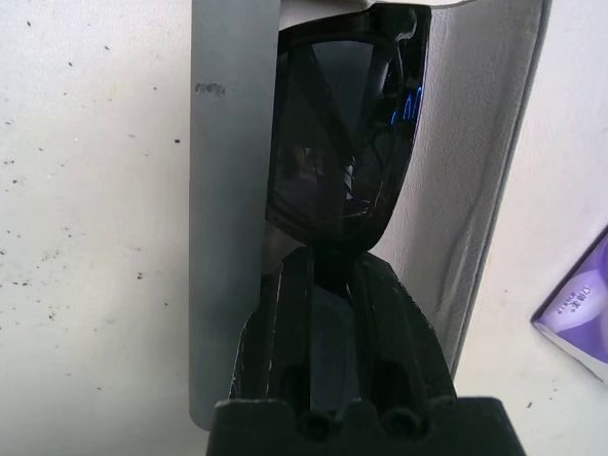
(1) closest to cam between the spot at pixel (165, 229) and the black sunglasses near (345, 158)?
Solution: the black sunglasses near (345, 158)
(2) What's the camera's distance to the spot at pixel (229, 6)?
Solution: 4.2 inches
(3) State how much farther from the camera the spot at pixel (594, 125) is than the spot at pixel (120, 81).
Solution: 3.0 inches
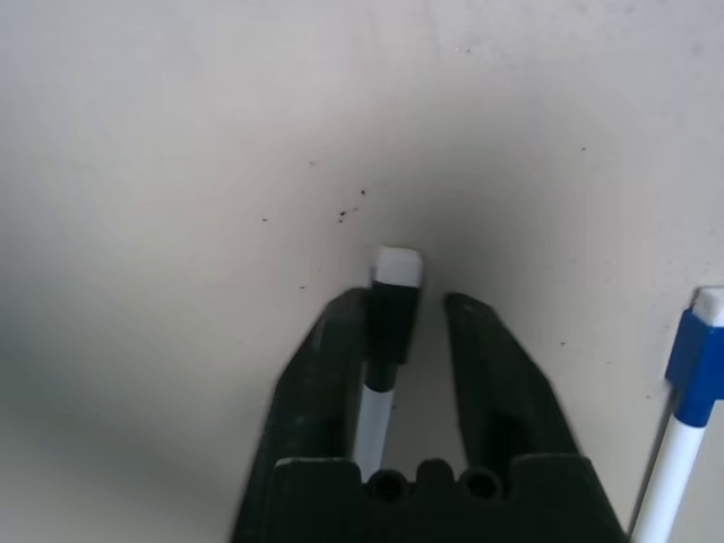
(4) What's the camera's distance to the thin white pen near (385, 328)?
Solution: 5.0 inches
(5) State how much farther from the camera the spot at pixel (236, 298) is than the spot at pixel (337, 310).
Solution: 1.0 inches
